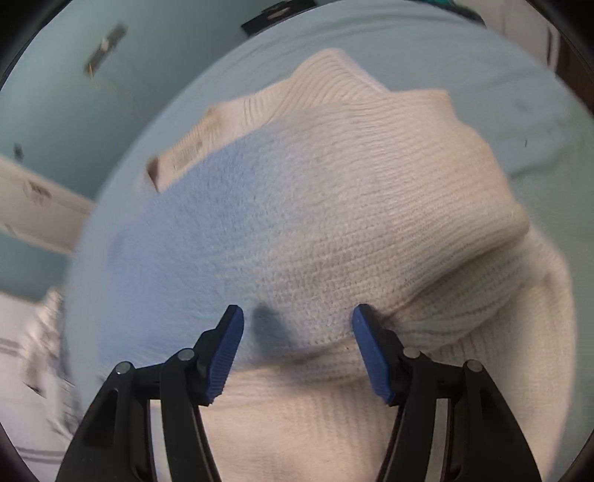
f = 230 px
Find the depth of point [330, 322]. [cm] 12.1 cm
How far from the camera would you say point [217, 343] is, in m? 0.082 m
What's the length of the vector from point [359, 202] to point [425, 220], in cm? 3.8 cm
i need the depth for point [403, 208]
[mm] 111 mm
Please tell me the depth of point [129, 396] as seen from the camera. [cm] 4.7 cm
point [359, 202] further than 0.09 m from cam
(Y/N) Y
